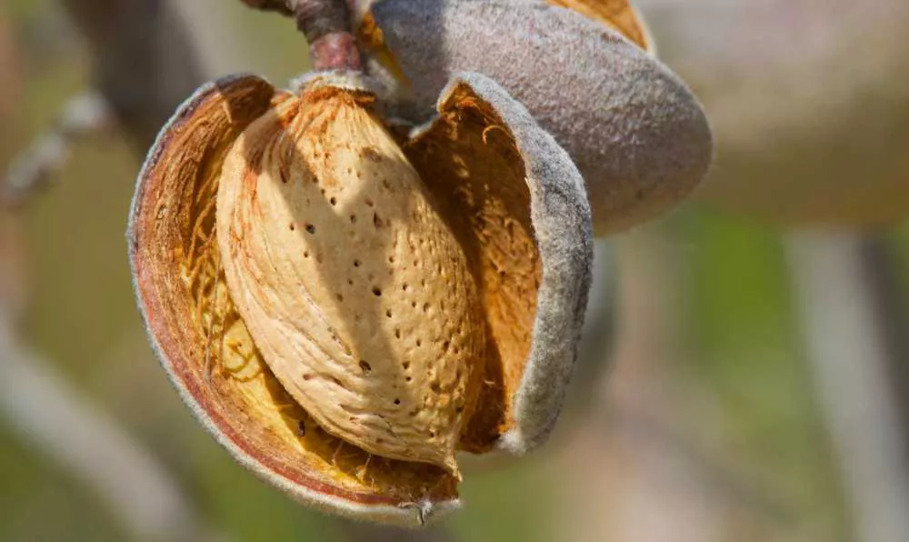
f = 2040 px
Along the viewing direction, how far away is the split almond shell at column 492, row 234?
In camera coordinates, the split almond shell at column 492, row 234 has a depth of 176 millimetres.
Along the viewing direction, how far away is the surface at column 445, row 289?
In camera coordinates, the surface at column 445, row 289 has a depth of 167 millimetres.
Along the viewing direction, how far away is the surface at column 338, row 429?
In camera coordinates, the surface at column 338, row 429 has a depth of 166 millimetres.
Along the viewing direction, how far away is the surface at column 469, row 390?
In camera coordinates, the surface at column 469, row 390 has a depth of 170 millimetres.
